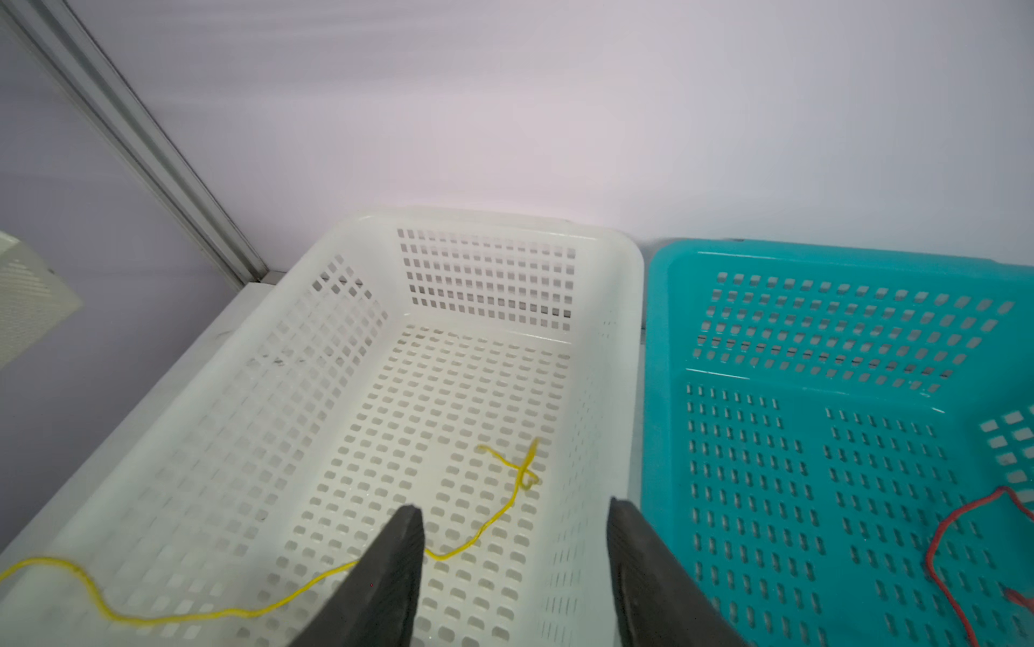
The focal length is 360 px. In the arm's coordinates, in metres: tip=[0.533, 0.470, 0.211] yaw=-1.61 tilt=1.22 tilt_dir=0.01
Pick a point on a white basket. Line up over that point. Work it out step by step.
White basket: pixel (447, 331)
Going straight down, the gripper lands at: (542, 603)
Error right in the picture ≈ -0.081 m
Error up in the picture ≈ 0.207 m
Picture right, in the arm's axes = (cos(yaw), sin(yaw)) = (cos(-1.61), sin(-1.61)) = (-0.039, -0.999)
Picture up, in the arm's axes = (-sin(yaw), cos(yaw)) = (0.999, -0.039)
Move = error right · picture right + error up · picture up = -0.081 · (-0.039, -0.999) + 0.207 · (0.999, -0.039) = (0.210, 0.073) m
Goal = tip + move = (0.533, 0.470) + (0.210, 0.073) = (0.743, 0.543) m
Distance to move = √(0.210² + 0.073²) = 0.222 m
Lined up to begin with (within 0.02 m)? 0.222 ≥ 0.02, so no
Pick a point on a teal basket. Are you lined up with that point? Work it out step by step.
Teal basket: pixel (842, 369)
Going straight down, the gripper lands at: (542, 603)
Error right in the picture ≈ 0.236 m
Error up in the picture ≈ 0.129 m
Picture right, in the arm's axes = (cos(yaw), sin(yaw)) = (cos(-1.61), sin(-1.61)) = (-0.039, -0.999)
Picture up, in the arm's axes = (-sin(yaw), cos(yaw)) = (0.999, -0.039)
Move = error right · picture right + error up · picture up = 0.236 · (-0.039, -0.999) + 0.129 · (0.999, -0.039) = (0.120, -0.241) m
Goal = tip + move = (0.533, 0.470) + (0.120, -0.241) = (0.653, 0.229) m
Distance to move = √(0.120² + (-0.241)²) = 0.269 m
Lined up (within 0.02 m)? 0.269 ≥ 0.02, so no
